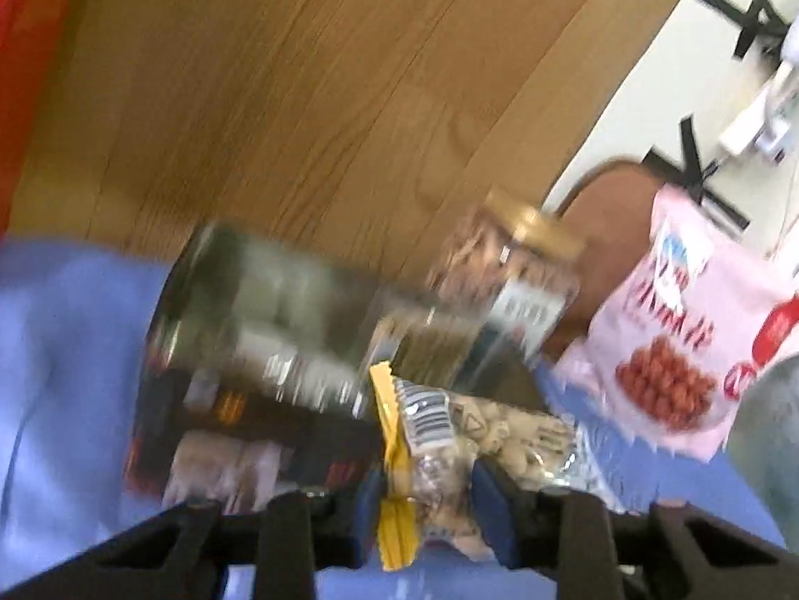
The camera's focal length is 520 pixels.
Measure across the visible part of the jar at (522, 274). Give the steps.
Real size ~ 11.0 cm
Endpoints: (454, 230), (568, 305)
Apparent size = sqrt((568 - 454)**2 + (305 - 230)**2) = 136 px
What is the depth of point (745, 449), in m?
0.66
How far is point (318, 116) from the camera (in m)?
0.35
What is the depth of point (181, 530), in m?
0.08
